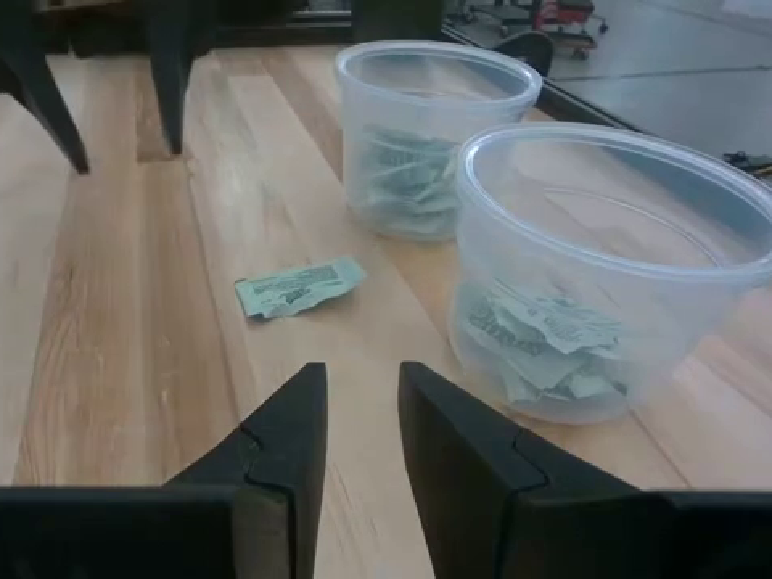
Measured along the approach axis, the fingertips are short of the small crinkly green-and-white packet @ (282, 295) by 147 mm.
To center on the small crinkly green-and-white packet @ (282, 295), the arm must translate left.
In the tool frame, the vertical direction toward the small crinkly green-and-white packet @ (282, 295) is down.
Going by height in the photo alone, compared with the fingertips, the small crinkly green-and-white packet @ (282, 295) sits higher.
